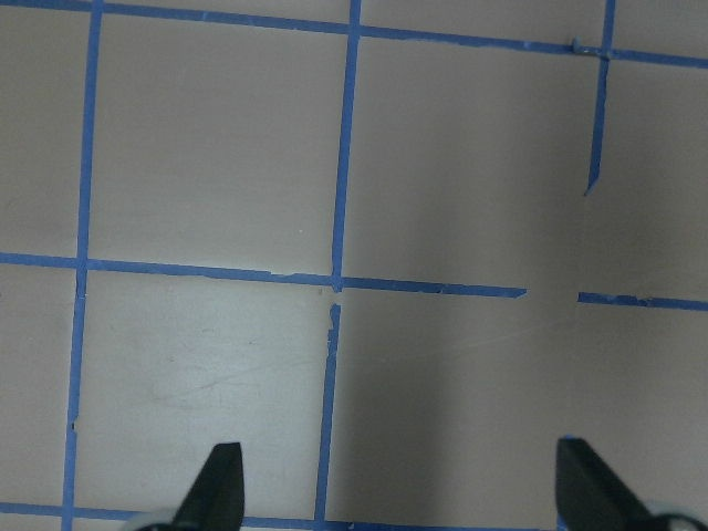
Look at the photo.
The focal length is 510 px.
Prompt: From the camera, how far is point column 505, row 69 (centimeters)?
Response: 49.1 cm

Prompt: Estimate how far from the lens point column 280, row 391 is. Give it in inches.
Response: 19.4 in

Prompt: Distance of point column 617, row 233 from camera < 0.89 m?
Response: Yes

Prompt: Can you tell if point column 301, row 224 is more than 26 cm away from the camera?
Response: Yes

